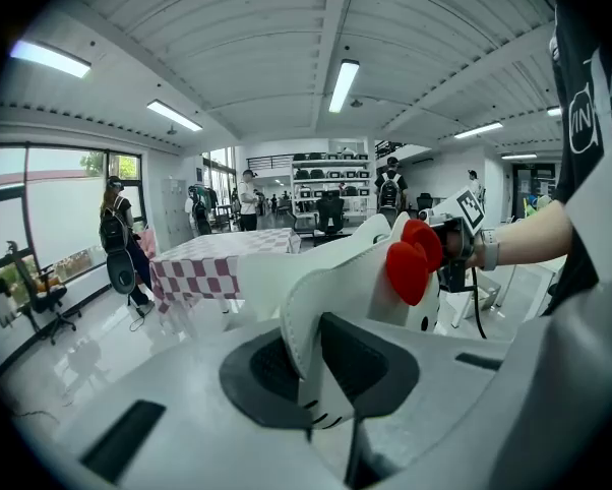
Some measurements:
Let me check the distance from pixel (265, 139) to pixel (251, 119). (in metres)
0.77

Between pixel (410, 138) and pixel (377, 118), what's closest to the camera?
pixel (377, 118)

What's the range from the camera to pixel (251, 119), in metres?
2.76

